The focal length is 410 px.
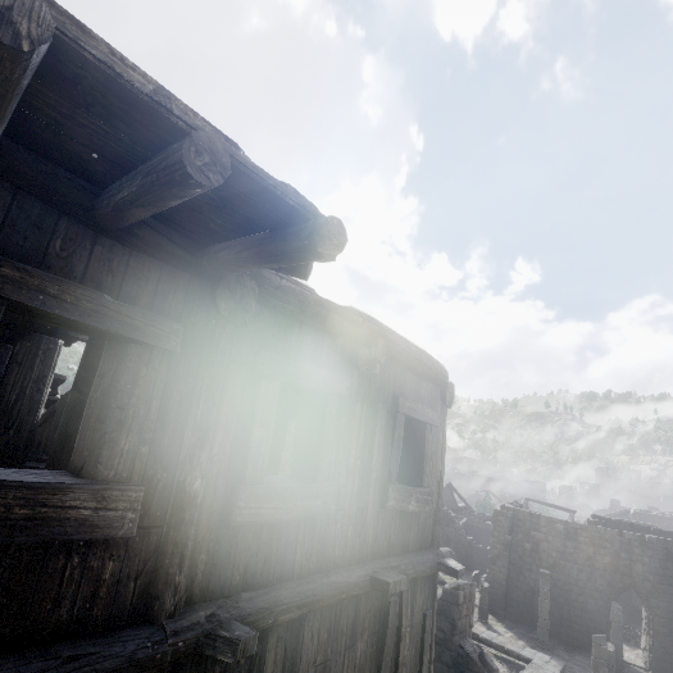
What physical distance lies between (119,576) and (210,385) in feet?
4.52

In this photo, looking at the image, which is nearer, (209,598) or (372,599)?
(209,598)

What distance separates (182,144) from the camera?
177 cm

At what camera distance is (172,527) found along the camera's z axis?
2899mm

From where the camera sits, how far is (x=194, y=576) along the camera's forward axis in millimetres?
3037

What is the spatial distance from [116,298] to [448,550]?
19.8 feet

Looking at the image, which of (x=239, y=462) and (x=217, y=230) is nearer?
(x=217, y=230)

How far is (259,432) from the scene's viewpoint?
356 centimetres

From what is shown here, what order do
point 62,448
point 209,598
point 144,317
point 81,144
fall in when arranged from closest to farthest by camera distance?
point 81,144 < point 144,317 < point 209,598 < point 62,448

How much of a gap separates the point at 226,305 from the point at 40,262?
127 centimetres

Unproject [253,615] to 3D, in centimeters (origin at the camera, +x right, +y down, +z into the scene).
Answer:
(-67, 223, 323)

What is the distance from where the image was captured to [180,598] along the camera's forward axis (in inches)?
113

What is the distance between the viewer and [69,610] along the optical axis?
2.40 m

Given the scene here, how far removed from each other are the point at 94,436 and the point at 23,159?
1698mm

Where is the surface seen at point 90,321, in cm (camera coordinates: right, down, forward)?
(-152, -9, 253)

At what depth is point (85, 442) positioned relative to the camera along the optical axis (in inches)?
107

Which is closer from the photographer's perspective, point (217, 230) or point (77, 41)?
point (77, 41)

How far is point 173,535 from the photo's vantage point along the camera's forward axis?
2888 millimetres

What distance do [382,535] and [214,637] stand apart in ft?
8.69

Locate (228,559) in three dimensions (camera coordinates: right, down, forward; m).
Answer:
(-0.87, 1.80, 3.27)

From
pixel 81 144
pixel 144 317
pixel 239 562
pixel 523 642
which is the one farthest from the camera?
pixel 523 642

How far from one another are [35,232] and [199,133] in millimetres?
1367

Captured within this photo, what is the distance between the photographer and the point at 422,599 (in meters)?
5.70
